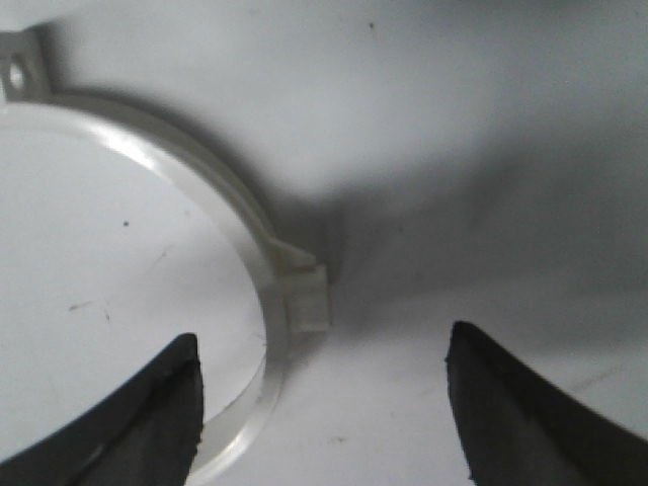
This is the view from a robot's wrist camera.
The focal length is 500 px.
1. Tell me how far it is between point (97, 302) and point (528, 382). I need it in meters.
0.127
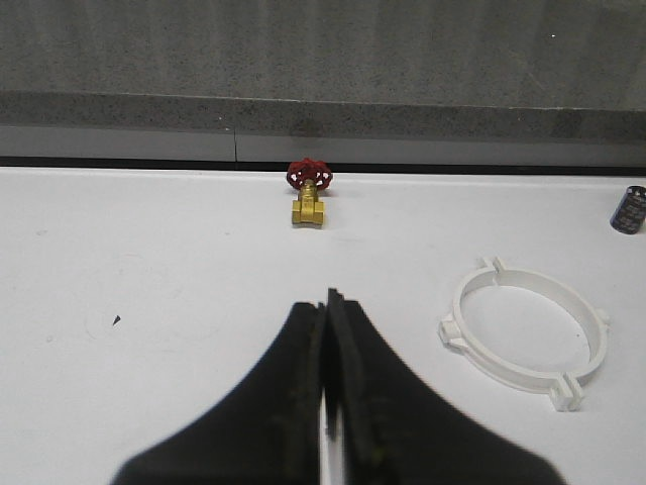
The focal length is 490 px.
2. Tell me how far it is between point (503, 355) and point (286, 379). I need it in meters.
0.379
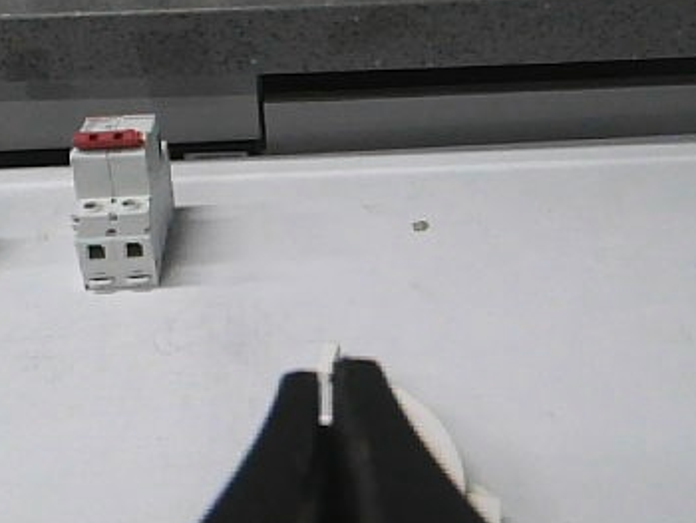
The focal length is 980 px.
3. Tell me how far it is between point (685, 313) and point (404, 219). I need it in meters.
0.147
